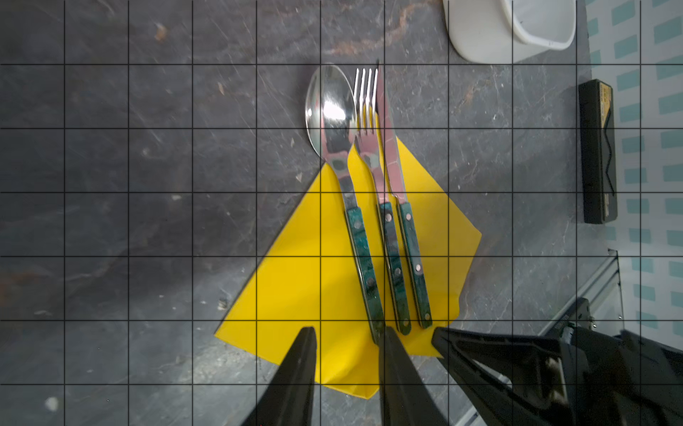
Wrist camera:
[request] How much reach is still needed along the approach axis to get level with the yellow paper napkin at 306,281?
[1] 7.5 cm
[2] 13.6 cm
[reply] [1]
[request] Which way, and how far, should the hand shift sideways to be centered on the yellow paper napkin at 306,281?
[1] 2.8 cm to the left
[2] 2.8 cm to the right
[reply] [1]
